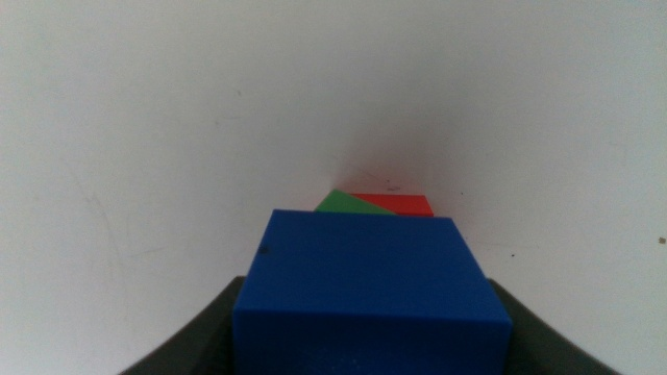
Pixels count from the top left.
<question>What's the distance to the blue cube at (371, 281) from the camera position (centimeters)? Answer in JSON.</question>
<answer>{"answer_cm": 11.1}</answer>
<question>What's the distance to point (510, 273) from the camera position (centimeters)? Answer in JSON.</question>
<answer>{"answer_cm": 24.8}</answer>
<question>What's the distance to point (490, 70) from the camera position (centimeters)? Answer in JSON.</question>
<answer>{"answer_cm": 23.5}</answer>
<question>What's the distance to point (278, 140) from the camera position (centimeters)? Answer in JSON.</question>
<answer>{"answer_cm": 24.8}</answer>
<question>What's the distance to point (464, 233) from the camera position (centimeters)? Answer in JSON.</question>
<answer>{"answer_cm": 24.8}</answer>
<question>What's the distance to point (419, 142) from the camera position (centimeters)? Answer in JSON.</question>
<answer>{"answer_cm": 24.5}</answer>
